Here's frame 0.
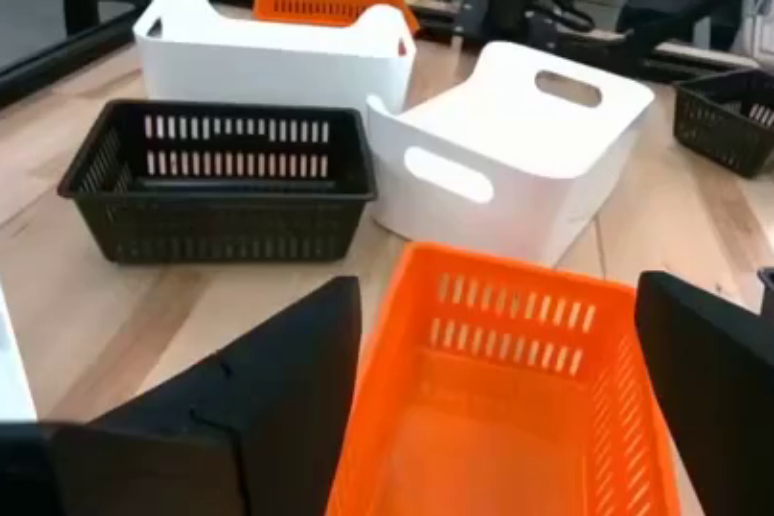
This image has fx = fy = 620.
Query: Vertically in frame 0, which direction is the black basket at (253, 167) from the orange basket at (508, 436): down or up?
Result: up
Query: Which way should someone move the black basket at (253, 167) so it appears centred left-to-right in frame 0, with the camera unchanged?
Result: right
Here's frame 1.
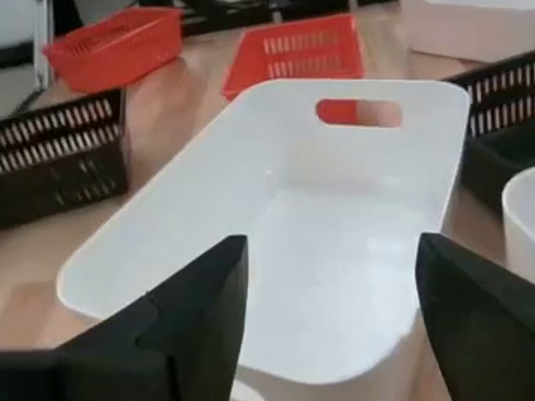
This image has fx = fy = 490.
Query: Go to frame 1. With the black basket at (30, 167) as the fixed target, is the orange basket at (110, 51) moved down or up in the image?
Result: down
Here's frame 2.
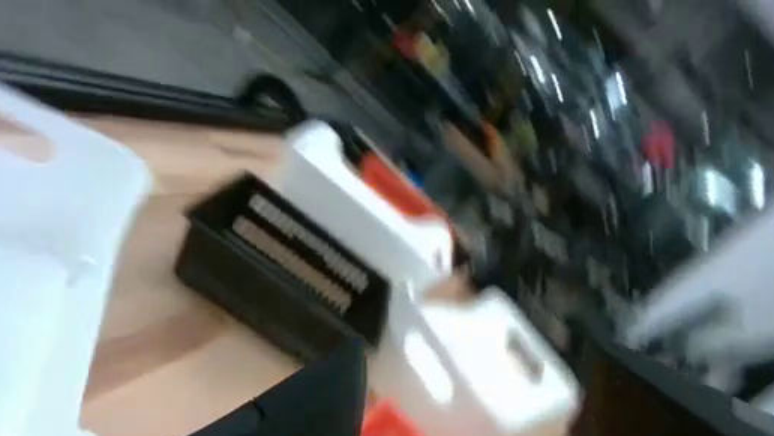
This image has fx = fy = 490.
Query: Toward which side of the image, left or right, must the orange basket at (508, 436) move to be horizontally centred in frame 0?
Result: left
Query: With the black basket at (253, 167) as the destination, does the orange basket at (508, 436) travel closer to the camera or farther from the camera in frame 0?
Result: farther
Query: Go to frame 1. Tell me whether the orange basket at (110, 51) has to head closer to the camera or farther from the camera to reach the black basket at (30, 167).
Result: closer
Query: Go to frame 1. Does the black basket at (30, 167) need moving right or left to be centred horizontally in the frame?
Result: right
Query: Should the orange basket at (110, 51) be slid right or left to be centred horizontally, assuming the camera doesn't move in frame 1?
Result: right
